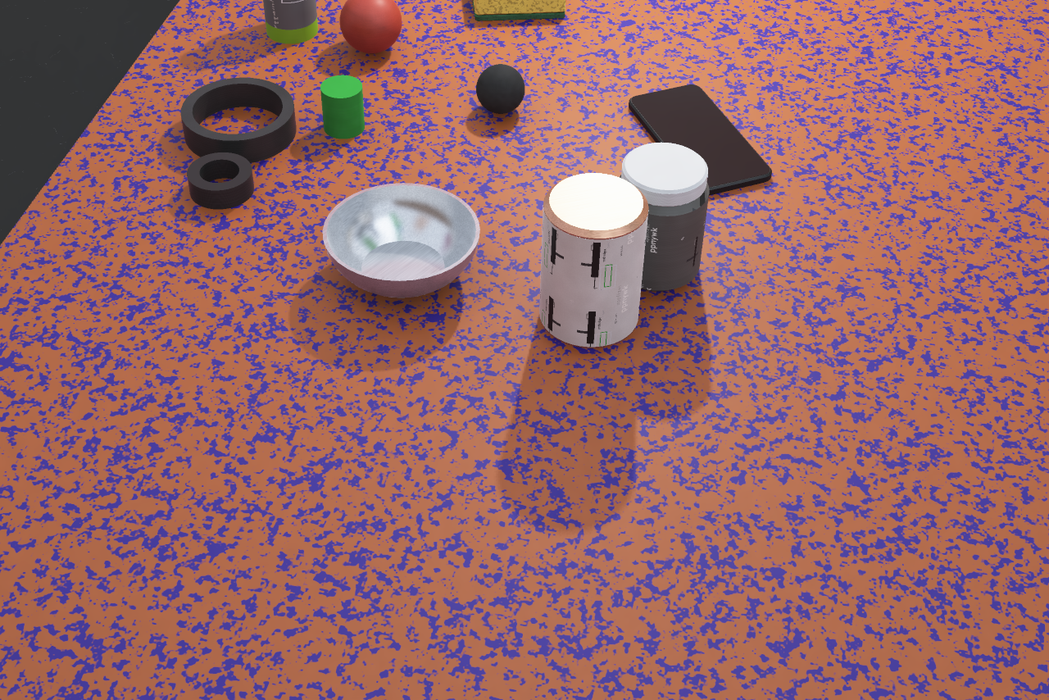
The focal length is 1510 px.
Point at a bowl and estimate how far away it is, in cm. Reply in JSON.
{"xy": [401, 238], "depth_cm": 119.1}
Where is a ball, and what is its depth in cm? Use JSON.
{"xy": [500, 88], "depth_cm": 130.0}
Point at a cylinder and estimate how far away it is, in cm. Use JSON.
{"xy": [342, 106], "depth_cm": 127.6}
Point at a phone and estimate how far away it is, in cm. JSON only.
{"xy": [701, 134], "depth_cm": 129.9}
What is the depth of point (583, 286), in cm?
106.6
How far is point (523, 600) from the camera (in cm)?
94.1
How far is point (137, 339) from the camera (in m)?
1.11
